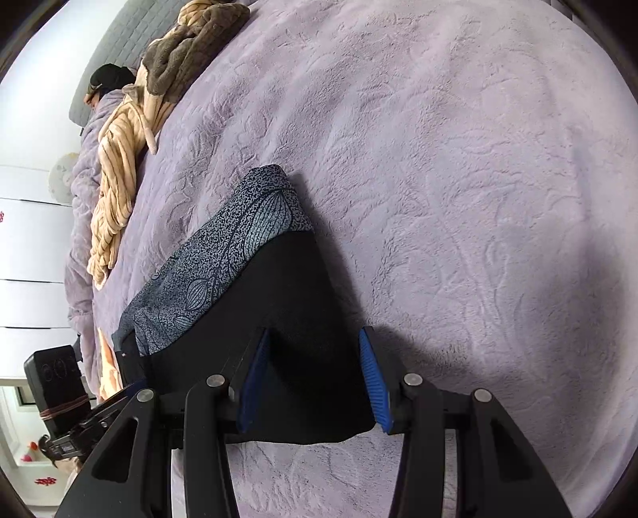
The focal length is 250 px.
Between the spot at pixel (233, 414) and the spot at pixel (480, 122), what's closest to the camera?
The spot at pixel (233, 414)
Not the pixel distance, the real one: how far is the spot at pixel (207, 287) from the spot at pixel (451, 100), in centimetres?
18.4 cm
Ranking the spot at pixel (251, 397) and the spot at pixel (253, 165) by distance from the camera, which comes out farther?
The spot at pixel (253, 165)
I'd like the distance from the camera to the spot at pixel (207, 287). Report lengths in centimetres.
14.9 cm
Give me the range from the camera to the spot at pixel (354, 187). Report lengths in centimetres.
11.8 cm
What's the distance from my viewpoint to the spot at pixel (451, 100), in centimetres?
9.1 cm
